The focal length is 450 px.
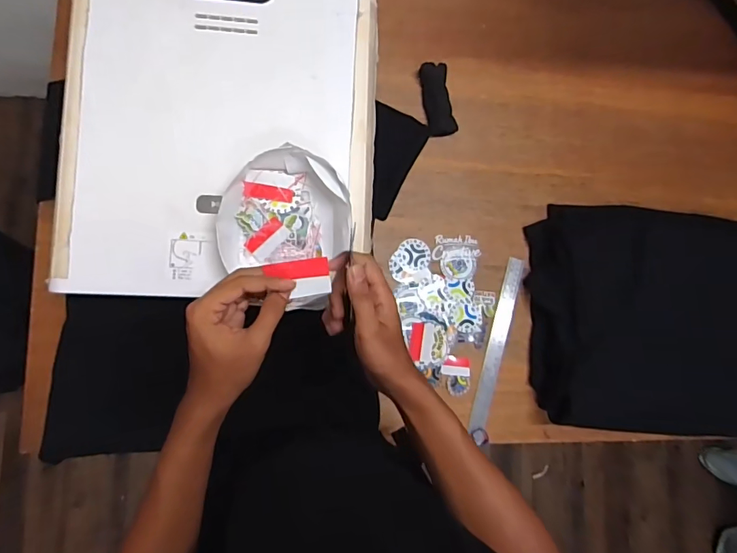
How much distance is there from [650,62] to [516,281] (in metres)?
0.524

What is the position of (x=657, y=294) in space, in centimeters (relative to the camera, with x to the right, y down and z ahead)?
(79.1, 5.0, 129.8)

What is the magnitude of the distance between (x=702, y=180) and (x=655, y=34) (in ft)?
1.005

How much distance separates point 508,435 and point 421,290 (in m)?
0.288

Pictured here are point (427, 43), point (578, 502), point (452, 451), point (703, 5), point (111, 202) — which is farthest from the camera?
point (578, 502)

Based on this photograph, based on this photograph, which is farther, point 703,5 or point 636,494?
point 636,494

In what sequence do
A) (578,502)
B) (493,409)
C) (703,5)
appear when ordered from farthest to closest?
(578,502) > (703,5) > (493,409)

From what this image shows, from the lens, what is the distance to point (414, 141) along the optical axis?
2.641 ft

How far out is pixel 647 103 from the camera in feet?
2.859

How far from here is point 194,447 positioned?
1.269 feet

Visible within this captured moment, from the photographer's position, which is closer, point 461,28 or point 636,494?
point 461,28

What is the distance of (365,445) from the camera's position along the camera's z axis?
0.544 metres

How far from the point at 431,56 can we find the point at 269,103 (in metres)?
0.388

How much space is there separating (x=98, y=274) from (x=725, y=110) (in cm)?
109.7

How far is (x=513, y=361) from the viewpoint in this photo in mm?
802

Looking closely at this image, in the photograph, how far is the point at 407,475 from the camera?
521 mm

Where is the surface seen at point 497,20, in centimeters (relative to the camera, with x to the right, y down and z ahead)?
(23.7, -47.6, 85.9)

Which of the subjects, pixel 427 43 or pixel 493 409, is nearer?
pixel 493 409

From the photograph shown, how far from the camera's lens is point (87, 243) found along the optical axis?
549mm

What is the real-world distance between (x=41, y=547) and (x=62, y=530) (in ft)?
0.249

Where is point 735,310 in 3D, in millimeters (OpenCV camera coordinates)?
(842, 78, 1095)

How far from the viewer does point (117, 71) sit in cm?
57.2

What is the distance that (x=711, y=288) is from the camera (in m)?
1.146
